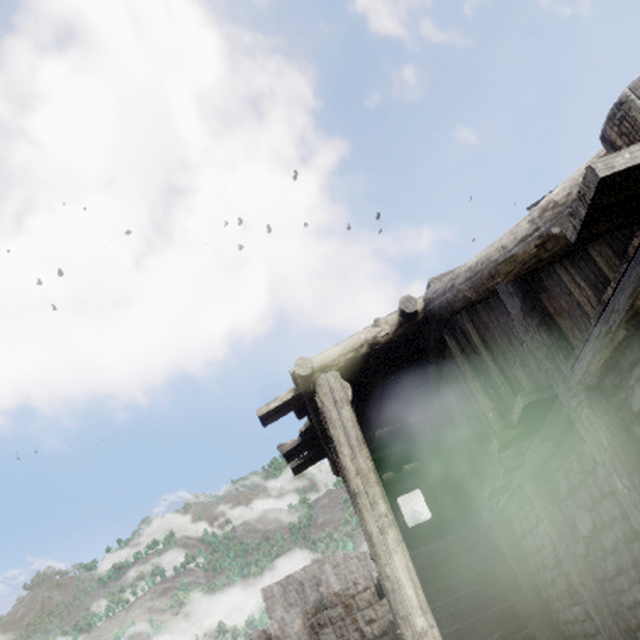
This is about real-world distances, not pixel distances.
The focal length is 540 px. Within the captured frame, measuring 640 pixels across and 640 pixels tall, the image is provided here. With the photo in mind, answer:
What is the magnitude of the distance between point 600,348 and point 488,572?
7901 mm

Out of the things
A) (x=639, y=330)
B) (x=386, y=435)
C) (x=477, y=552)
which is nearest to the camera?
(x=639, y=330)

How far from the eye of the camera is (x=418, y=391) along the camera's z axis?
38.2 feet

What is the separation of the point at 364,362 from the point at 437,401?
187cm

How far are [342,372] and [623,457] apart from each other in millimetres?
4644

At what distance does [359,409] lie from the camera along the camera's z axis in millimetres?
10067

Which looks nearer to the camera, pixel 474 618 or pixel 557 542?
pixel 557 542

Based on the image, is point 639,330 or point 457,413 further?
point 457,413

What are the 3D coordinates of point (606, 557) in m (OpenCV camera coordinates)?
(3.02, 2.50, 5.22)

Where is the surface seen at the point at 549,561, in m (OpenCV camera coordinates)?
(3.11, 3.27, 6.79)

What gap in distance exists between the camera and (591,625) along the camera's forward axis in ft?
20.2

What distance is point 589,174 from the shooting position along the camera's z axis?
269 cm

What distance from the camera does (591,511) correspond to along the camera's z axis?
5.29 m

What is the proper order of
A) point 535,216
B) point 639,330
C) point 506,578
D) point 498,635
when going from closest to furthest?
point 639,330 < point 535,216 < point 498,635 < point 506,578

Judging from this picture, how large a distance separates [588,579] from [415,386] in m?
5.08

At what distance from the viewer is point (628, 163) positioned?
263 cm

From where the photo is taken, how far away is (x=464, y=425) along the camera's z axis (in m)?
8.98

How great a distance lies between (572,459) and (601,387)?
1.34m

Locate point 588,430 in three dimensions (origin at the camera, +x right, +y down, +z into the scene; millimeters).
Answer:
(2348, 968, 4467)

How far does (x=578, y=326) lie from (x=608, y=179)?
2.18m

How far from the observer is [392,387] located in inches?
402

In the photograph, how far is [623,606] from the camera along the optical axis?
5.13m

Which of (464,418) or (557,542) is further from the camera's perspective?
(464,418)
